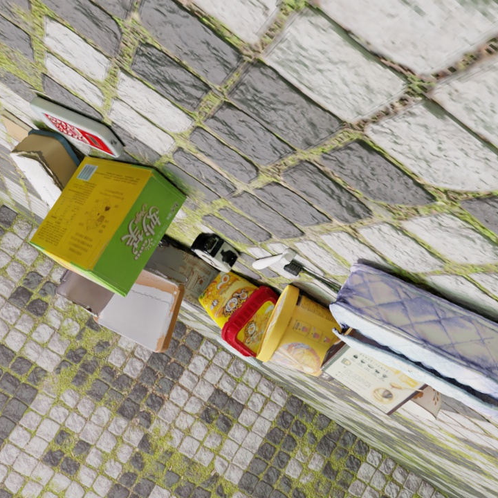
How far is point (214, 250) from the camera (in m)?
0.945
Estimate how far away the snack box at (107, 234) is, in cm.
87.2
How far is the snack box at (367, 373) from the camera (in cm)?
81.8
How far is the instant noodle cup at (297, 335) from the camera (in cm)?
92.8
